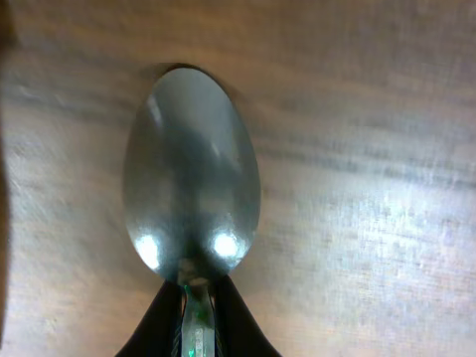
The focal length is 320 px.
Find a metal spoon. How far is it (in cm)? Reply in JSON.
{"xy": [192, 174], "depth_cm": 7.0}
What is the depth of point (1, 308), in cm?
10.7
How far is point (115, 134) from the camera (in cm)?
7.1
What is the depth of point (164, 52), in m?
0.06
